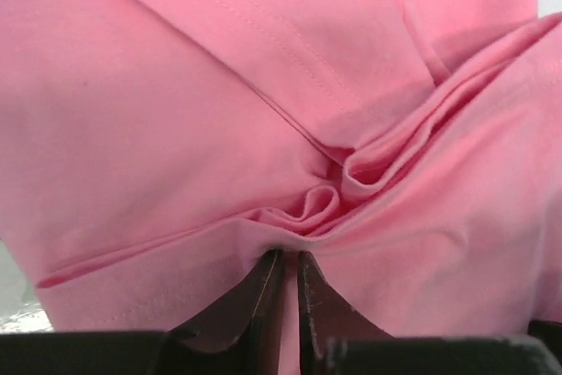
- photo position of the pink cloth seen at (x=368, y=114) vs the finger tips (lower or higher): higher
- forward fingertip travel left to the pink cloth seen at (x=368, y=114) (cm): 4
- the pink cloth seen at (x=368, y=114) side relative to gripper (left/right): right
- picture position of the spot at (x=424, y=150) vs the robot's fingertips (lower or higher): higher
